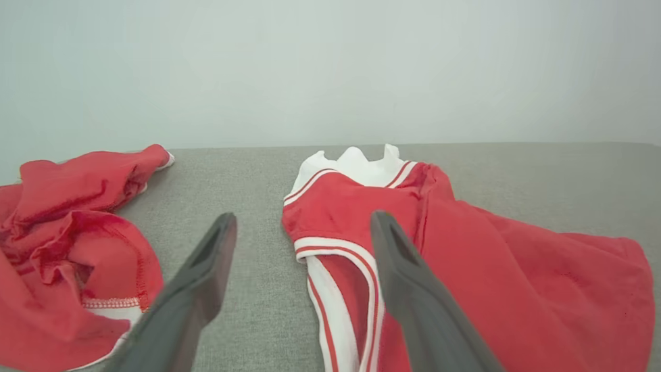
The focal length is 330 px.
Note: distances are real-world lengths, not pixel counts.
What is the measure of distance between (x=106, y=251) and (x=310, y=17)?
0.480 metres

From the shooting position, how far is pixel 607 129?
77.3cm

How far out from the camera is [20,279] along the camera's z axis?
0.610 ft

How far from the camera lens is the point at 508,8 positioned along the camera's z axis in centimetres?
61.0

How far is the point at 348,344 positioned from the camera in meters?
0.194

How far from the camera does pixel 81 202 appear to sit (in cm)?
26.6

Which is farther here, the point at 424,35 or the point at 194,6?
the point at 424,35

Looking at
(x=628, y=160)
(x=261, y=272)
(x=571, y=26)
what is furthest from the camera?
(x=571, y=26)

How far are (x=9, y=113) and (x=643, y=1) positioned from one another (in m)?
1.163

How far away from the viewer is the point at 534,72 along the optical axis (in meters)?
0.677

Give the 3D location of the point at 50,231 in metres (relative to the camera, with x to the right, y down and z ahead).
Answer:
(-0.223, 0.035, 0.236)

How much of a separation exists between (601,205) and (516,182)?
8.7cm

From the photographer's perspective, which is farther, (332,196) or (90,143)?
(90,143)

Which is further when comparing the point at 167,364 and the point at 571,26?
the point at 571,26

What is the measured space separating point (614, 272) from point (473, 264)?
0.128 metres

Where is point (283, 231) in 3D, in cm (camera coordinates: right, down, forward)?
(-4.2, 4.1, 28.9)

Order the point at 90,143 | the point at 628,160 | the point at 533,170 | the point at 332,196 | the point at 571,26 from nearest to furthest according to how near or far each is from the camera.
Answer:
the point at 332,196 → the point at 533,170 → the point at 628,160 → the point at 90,143 → the point at 571,26

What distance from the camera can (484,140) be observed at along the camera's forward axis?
0.726 metres

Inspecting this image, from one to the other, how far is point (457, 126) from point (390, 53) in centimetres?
21.0

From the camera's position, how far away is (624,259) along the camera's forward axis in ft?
0.871

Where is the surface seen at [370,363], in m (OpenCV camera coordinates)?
(0.023, 0.100, 0.179)

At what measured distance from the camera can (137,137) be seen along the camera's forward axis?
57.6 centimetres

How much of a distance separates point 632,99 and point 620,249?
2.184 ft
